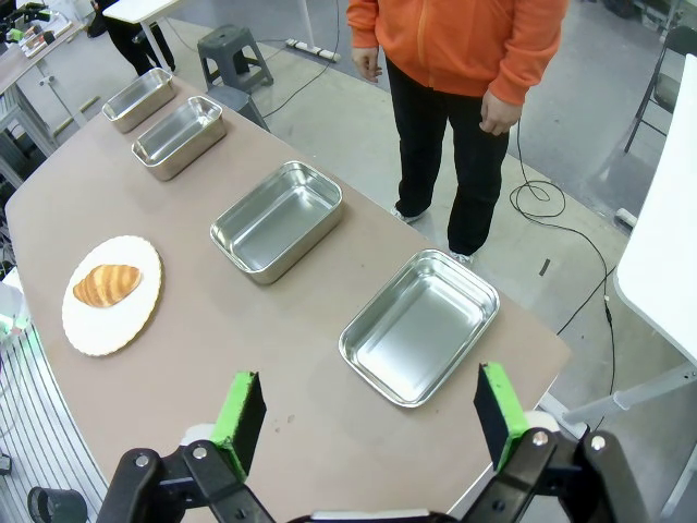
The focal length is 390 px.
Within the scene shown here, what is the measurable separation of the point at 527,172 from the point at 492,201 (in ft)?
2.228

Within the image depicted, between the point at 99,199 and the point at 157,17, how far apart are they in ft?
3.499

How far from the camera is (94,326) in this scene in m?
0.555

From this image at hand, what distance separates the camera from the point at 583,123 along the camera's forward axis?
1827 mm

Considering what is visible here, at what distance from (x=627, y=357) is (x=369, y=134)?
5.225 feet

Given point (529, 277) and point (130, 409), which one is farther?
point (529, 277)

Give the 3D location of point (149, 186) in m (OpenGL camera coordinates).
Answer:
(-0.393, 0.163, -0.698)

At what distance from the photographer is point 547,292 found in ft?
4.646

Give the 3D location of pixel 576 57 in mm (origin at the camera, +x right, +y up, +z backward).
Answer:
(1580, 1473, -2133)

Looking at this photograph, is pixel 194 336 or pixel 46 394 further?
pixel 46 394

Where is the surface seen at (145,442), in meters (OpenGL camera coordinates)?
(-0.287, -0.244, -0.466)

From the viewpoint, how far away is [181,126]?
2.463ft

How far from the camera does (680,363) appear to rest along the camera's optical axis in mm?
1169

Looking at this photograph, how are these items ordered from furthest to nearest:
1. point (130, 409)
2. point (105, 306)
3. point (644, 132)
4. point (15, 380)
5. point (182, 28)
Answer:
point (182, 28), point (644, 132), point (15, 380), point (105, 306), point (130, 409)

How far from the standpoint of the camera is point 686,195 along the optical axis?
0.550m

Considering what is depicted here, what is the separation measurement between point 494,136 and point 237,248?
729 mm

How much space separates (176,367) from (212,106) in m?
0.517

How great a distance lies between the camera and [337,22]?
253.3cm

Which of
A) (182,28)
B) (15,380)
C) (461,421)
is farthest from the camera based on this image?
(182,28)

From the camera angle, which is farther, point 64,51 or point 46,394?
point 64,51

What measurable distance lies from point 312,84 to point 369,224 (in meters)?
1.974

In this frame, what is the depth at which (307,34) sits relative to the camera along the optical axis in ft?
8.278

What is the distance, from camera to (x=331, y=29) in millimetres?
2481
